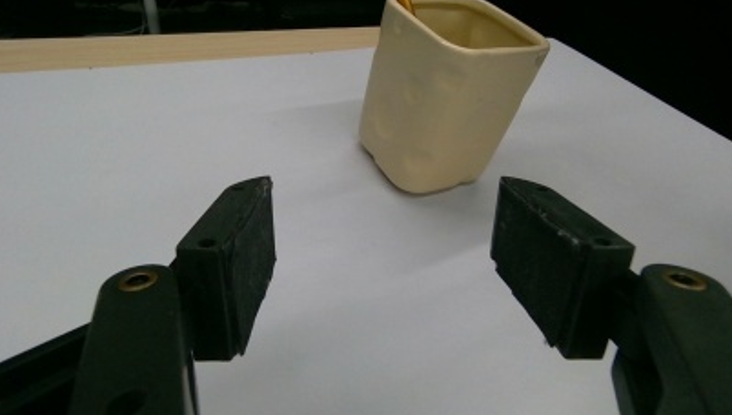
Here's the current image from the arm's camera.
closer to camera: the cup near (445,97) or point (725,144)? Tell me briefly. The cup near (445,97) is the nearer one.
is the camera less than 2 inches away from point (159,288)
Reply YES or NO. NO
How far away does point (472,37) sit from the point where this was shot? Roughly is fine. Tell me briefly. About 11 inches.
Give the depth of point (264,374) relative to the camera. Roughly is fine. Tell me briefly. It's 7 inches away.
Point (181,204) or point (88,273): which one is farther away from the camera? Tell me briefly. Farther: point (181,204)
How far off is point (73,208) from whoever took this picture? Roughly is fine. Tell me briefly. 9 inches.
